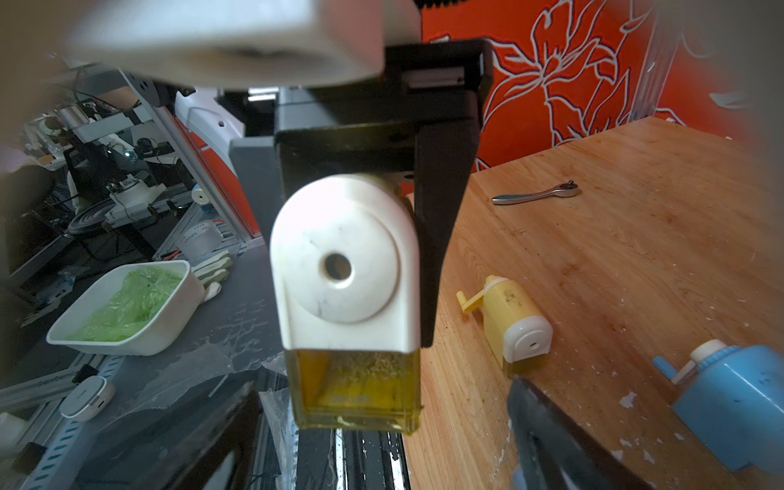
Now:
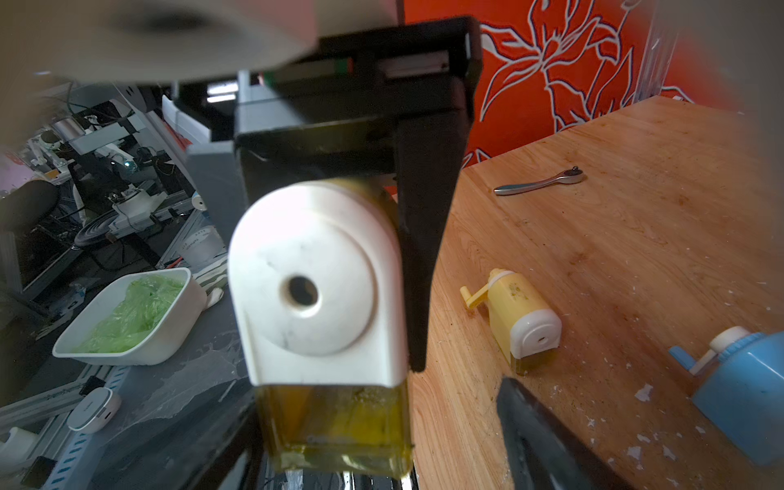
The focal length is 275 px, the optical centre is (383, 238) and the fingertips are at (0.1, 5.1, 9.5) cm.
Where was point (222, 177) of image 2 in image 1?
[262, 168]
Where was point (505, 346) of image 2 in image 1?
[498, 350]
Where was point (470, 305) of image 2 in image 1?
[465, 309]
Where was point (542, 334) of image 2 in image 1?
[534, 340]
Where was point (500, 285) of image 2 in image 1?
[496, 291]
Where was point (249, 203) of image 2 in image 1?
[287, 191]
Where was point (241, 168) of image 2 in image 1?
[280, 161]
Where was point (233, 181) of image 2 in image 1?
[272, 172]
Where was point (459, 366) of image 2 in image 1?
[452, 368]
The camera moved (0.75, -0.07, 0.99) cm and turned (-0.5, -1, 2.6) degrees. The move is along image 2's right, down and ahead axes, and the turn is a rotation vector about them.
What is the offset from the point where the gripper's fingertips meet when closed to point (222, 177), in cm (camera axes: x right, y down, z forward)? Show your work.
In image 1: (262, 168)
Lens distortion: small
Corrected for the turn = (262, 168) rotated by (0.5, 1, -2.6) degrees = (264, 171)
Disparity in x = 264 - 222 = 42 px
Pixels from centre = 264 - 383 = -119 px
Depth = (focal length * move right - pixels from centre * move ahead) / disparity = (275 * 0.75 - (-119) * 0.99) / 42 = (206.25 - (-117.81)) / 42 = 324.06 / 42 = 7.7 cm
Right of the camera = (x - centre x) * depth / focal length = (222 - 383) * 7.7 / 275 = -4.5 cm
Down from the camera = (y - centre y) * depth / focal length = (177 - 238) * 7.7 / 275 = -1.7 cm
From the fingertips = (right, down, depth) - fingertips = (-4.5, -1.7, 7.7) - (0.1, 5.1, 9.5) = (-4.6, -6.8, -1.8) cm
Between the fingers? no
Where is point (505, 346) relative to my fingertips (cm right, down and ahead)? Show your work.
In image 1: (498, 350)
Lens distortion: small
Corrected for the turn = (498, 350) rotated by (0.5, 1, -2.6) degrees = (508, 343)
Disparity in x = 508 - 505 = 3 px, too small to triangulate
Estimated depth: about 30.0 cm
Right of the camera: about 13.3 cm
Down from the camera: about 11.0 cm
From the fingertips = (right, down, depth) - fingertips = (13.3, 11.0, 30.0) - (0.1, 5.1, 9.5) = (13.2, 5.9, 20.5) cm
Between the fingers? no
